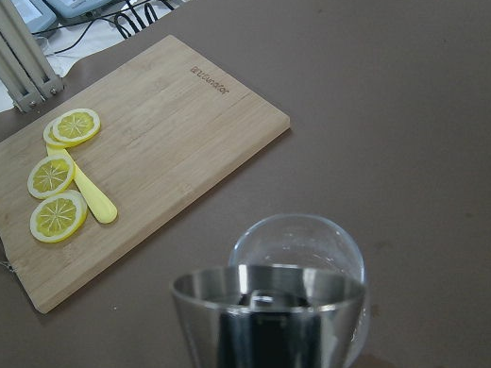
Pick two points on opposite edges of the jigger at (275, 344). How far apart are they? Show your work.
Real size ~ 7.0 cm
Opposite edges: (187, 344), (347, 344)
Size in pixels = 347 - 187 = 160 px
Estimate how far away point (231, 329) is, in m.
0.173
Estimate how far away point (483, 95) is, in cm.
48.6
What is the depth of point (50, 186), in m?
0.483
